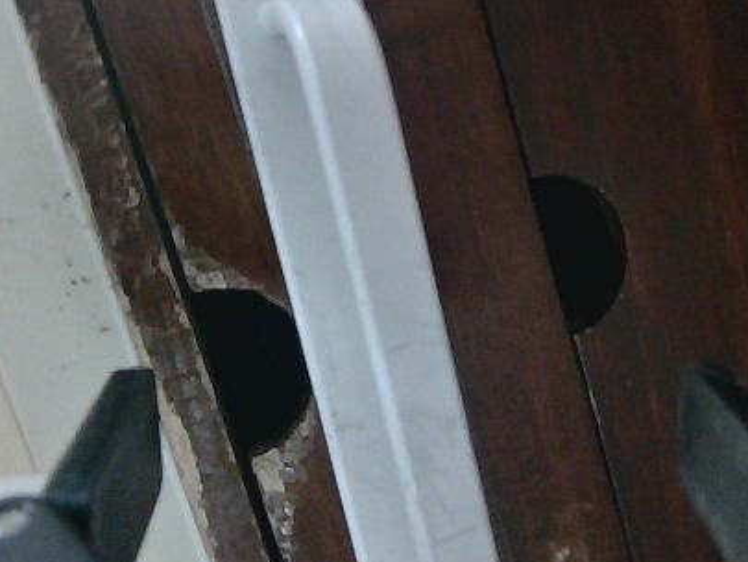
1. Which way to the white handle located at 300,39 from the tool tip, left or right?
Left.
